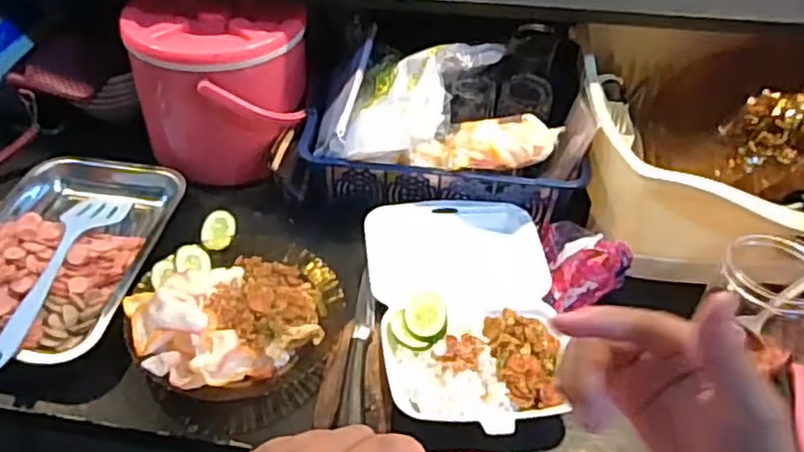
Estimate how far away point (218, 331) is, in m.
0.689
